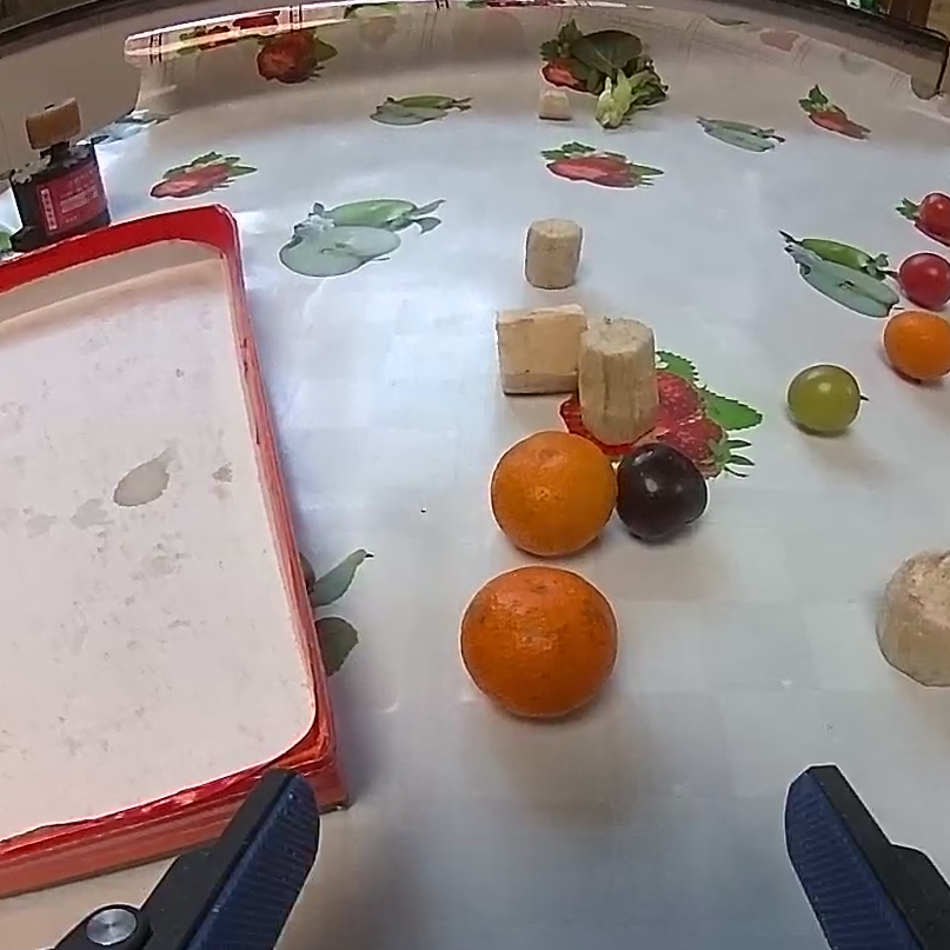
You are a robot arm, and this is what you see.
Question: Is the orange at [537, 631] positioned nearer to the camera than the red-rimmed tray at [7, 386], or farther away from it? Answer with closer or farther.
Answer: closer

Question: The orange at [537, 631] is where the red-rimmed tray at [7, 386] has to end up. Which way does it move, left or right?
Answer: right

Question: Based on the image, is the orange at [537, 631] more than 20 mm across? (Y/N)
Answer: Y

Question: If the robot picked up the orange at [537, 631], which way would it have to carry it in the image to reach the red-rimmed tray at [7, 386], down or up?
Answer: up

